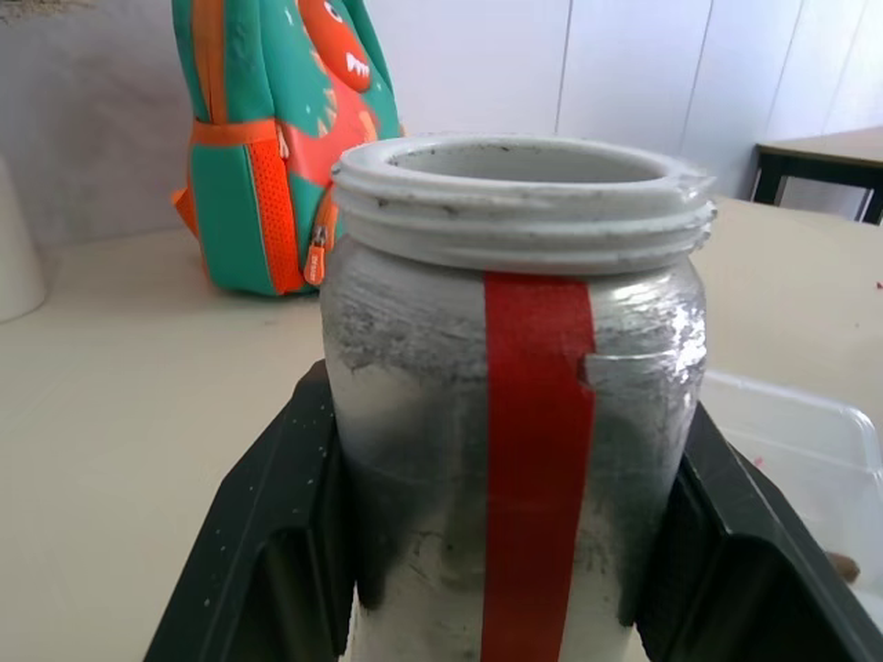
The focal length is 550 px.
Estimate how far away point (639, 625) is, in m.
0.070
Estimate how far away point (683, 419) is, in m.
0.061
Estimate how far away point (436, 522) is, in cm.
6.1
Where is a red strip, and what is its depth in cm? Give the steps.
Location: (541, 334)
Edges: (490, 468), (586, 468)
Size in pixels = 586 - 490 = 96 px
Physical size: about 1.0 cm
Distance from the camera = focal length * physical size / size in pixels = 550 * 1.0 / 96 = 5.7 cm
